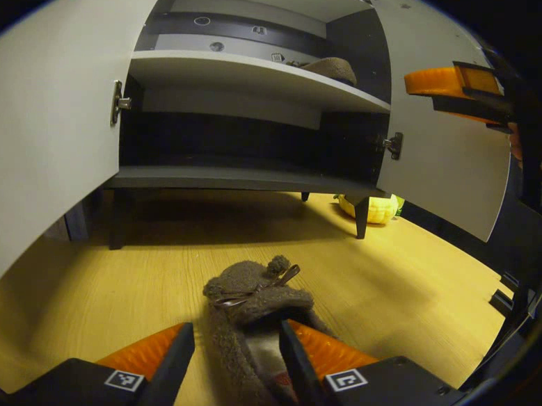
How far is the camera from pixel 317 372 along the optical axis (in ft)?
0.236

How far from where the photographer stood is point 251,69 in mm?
285

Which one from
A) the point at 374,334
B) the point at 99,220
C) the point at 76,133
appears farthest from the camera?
the point at 99,220

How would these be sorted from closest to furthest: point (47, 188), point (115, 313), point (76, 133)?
point (47, 188), point (76, 133), point (115, 313)

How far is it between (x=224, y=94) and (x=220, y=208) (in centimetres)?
33.0

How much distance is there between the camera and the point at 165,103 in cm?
45.1

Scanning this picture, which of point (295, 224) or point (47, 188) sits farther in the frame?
point (295, 224)

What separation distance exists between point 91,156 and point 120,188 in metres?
0.118

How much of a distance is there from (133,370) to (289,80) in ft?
1.412

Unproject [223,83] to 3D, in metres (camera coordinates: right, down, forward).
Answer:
(-0.084, -0.280, 0.386)

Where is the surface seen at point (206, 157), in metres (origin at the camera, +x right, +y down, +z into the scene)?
(-0.138, -0.117, 0.469)

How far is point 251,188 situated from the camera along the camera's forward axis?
0.313 m

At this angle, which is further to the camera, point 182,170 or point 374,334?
point 182,170

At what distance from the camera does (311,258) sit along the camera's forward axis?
0.360 meters

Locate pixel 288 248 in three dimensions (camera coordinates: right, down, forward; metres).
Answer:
(0.032, 0.089, 0.379)

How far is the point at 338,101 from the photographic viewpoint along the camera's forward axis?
42.2 cm

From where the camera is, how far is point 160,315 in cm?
18.2

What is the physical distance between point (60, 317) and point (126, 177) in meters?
0.208

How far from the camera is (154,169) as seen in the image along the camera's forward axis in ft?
0.942

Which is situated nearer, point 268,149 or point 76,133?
point 76,133

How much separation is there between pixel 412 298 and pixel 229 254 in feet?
1.022

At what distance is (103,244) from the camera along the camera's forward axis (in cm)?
27.3

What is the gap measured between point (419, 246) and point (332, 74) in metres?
0.500
